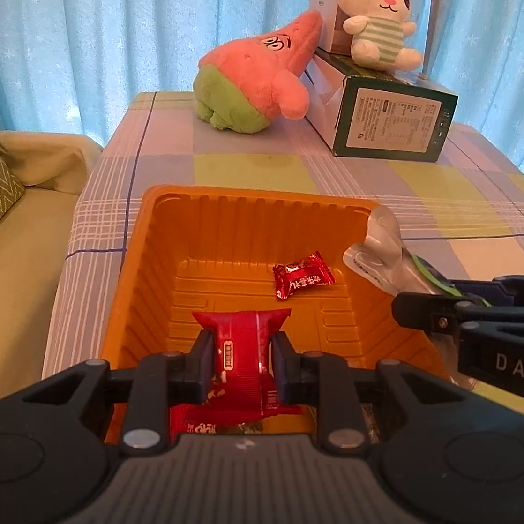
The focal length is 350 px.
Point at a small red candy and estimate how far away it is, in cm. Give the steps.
Location: (303, 276)
Edges: (274, 284), (327, 266)
Apparent span = sqrt((327 - 274)^2 + (284 - 266)^2) = 56 px
Real span: about 5.1 cm
Distance = focal length * real span / apparent span = 350 * 5.1 / 56 = 31.9 cm
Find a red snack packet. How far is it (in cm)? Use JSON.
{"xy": [240, 356], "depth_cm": 13.9}
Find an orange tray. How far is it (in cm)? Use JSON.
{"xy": [142, 258], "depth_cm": 23.8}
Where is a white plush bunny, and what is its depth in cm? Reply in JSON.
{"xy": [378, 28], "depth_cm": 38.8}
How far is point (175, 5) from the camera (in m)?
0.64
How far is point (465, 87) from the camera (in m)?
0.69
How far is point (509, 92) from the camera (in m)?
0.66
